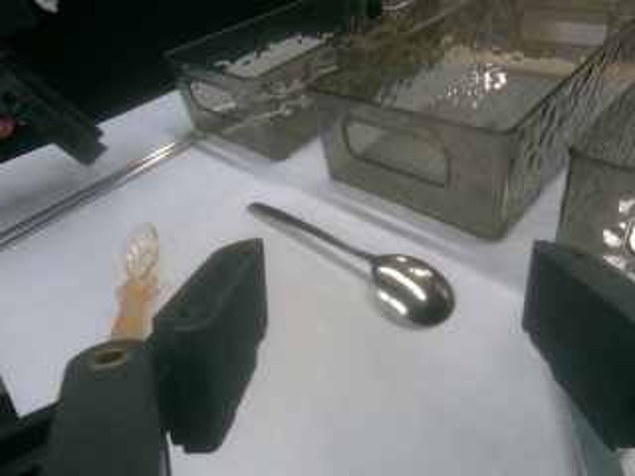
Between the surface at [185, 395] and the metal spoon at pixel [413, 288], the one lying at greater depth is the metal spoon at pixel [413, 288].
The estimated depth of the surface at [211, 50] from the camera is 45 cm.
The distance from the metal spoon at pixel [413, 288] to the surface at [167, 151] is 31 cm.
The surface at [512, 205] lies at a distance from the surface at [211, 50] of about 35 cm.
The segment joining the surface at [272, 357] and the surface at [185, 395] has a length of 17 cm.
The direct distance between the surface at [56, 76] and the surface at [491, 437] works out to 61 cm.
The surface at [56, 76] lies at roughly 55 cm from the camera.
Between the surface at [491, 437] and the surface at [512, 205], the one more in the foreground is the surface at [491, 437].
